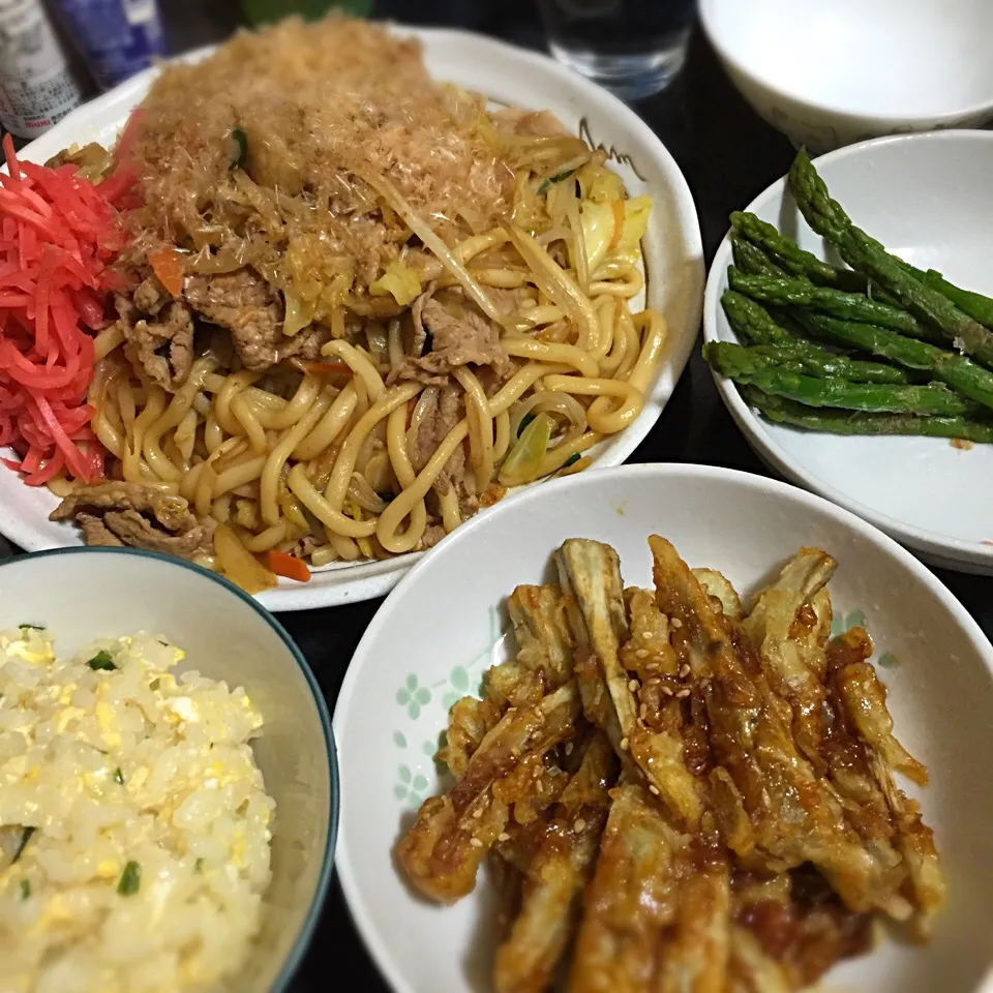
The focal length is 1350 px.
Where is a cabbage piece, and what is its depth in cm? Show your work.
Pixel: (528, 452)
Endpoints: (508, 485), (548, 415)
Size in the image = √((548 − 508)² + (485 − 415)²) = 81 px
Actual size ≈ 2.5 cm
Depth = focal length × actual size ÷ size in the image = 1350 × 2.5 ÷ 81 = 41.7 cm
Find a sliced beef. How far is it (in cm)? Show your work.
Pixel: (137, 518)
Endpoints: (60, 504), (211, 535)
Size in the image = √((211 − 60)² + (535 − 504)²) = 154 px
Actual size ≈ 4.6 cm
Depth = focal length × actual size ÷ size in the image = 1350 × 4.6 ÷ 154 = 40.3 cm
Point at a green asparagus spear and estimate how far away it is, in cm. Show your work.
Pixel: (834, 387)
Endpoints: (703, 356), (972, 412)
Size in the image = √((972 − 703)² + (412 − 356)²) = 275 px
Actual size ≈ 8.3 cm
Depth = focal length × actual size ÷ size in the image = 1350 × 8.3 ÷ 275 = 40.7 cm
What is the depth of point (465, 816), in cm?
33.4
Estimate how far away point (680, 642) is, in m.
0.350
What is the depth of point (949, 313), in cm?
41.5
